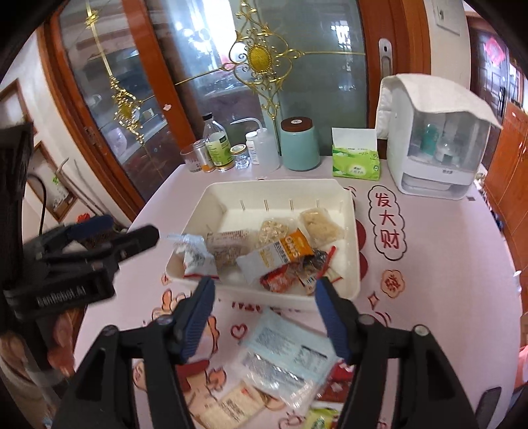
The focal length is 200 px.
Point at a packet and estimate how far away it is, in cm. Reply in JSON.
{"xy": [277, 253], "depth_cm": 33.6}
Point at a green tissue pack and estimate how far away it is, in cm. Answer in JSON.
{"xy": [354, 148], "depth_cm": 46.7}
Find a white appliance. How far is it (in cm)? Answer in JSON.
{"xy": [428, 161], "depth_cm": 32.4}
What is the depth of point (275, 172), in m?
0.581
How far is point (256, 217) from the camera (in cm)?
47.5
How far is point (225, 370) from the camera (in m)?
0.271
